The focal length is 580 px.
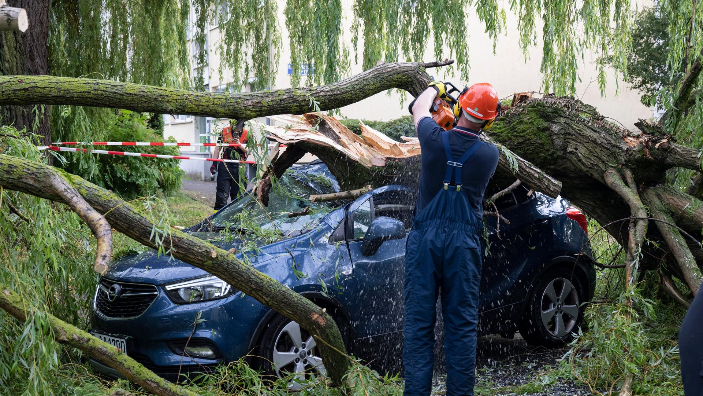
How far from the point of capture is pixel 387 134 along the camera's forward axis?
48.5 ft

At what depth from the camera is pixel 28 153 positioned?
3.63m

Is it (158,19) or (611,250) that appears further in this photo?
(158,19)

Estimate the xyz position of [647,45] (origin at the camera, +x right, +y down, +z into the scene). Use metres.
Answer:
(7.81, -4.02, 15.39)

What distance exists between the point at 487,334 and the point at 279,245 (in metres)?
2.12

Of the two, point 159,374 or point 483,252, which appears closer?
point 159,374

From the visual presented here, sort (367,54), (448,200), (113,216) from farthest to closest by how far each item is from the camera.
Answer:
(367,54) > (448,200) > (113,216)

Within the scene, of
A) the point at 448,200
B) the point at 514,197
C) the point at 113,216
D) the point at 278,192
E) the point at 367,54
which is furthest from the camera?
the point at 367,54

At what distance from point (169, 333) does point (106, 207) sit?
137 cm

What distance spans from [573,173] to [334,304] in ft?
8.06

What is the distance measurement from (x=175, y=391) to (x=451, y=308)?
5.58 ft

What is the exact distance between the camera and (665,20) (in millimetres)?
14734

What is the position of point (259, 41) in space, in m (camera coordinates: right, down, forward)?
(-1.31, -2.24, 8.34)

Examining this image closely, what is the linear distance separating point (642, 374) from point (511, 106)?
98.8 inches

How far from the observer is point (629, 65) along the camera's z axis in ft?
51.3

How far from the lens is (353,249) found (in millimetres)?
4695

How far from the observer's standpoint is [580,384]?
432 cm

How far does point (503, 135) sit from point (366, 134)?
1.31 m

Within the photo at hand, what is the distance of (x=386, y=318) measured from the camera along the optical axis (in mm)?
4688

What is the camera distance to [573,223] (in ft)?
19.1

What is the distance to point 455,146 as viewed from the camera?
11.9 feet

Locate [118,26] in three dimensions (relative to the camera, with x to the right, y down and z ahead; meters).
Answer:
(-3.20, -2.34, 8.00)
